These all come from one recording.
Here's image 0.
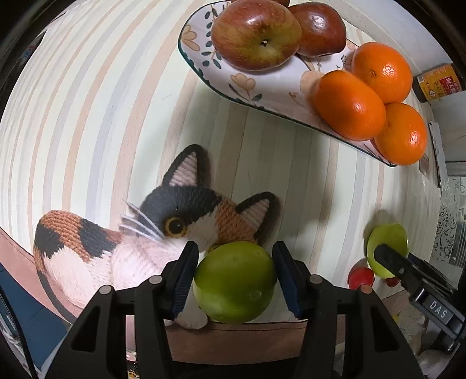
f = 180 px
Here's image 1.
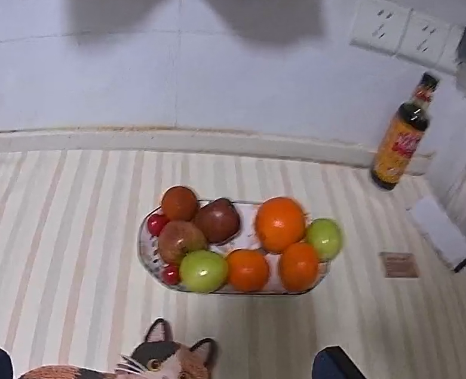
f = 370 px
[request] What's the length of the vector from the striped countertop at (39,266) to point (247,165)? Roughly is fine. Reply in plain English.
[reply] About 16 inches, straight-line.
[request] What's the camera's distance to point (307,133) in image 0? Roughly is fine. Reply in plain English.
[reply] Somewhere near 6 inches.
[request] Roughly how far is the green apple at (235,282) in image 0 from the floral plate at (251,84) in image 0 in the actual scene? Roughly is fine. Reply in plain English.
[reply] approx 6 inches
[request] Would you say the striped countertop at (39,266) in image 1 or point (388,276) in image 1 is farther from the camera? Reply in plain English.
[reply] Probably point (388,276) in image 1.
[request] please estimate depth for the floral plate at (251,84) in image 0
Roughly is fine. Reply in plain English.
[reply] Approximately 5 inches.
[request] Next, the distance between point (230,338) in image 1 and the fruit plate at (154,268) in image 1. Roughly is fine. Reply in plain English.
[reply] It comes to 5 inches.
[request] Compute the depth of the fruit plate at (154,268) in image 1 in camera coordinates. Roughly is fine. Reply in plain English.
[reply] 19 inches or so.
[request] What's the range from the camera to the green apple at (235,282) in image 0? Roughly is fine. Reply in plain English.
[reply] It's roughly 3 inches from the lens.
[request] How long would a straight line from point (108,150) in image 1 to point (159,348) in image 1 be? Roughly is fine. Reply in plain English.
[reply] Estimated: 15 inches.
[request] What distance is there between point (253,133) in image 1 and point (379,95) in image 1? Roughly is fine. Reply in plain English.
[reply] Approximately 10 inches.
